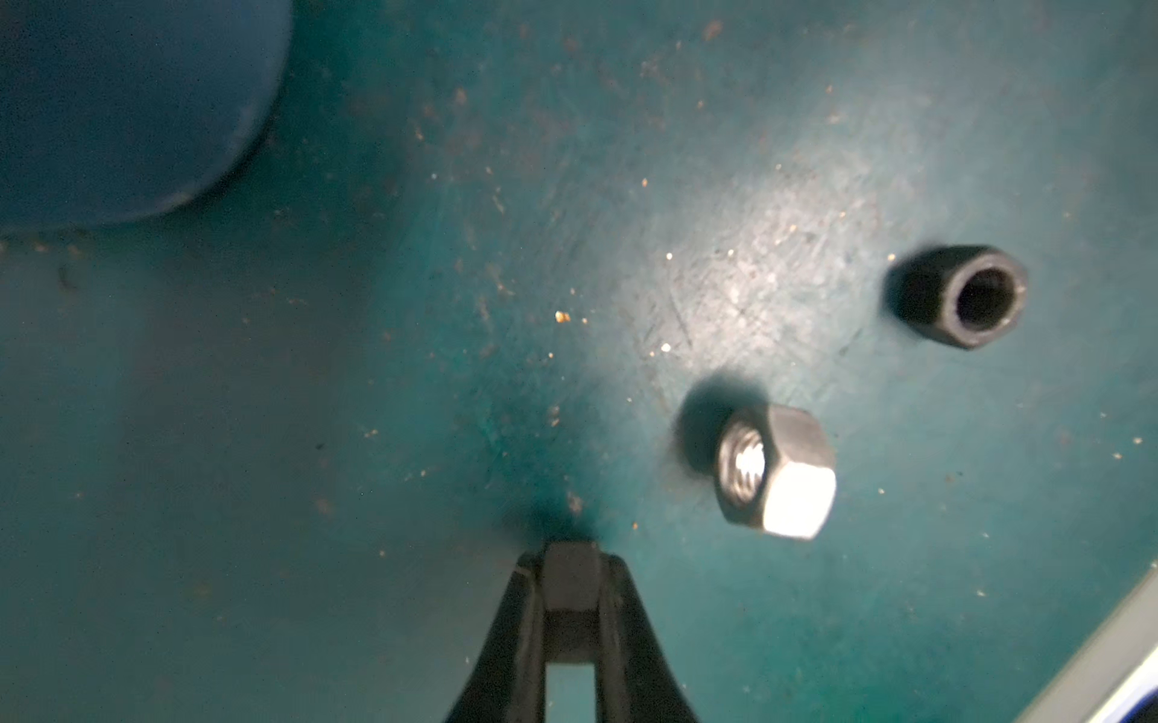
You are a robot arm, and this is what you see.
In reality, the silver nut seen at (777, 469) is 0.024 meters wide.
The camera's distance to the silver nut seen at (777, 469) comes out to 0.074 meters.
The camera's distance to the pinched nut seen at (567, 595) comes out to 0.078 meters.
